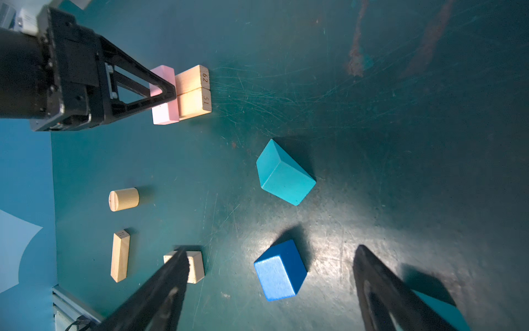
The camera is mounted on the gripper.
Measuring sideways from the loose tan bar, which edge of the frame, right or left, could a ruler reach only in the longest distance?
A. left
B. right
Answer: B
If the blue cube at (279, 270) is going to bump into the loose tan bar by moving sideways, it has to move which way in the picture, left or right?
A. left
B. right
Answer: A
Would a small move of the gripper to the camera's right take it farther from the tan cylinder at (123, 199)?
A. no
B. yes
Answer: B
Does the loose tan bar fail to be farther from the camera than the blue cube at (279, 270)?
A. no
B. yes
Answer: A
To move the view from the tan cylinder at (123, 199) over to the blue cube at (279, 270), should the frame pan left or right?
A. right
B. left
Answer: A
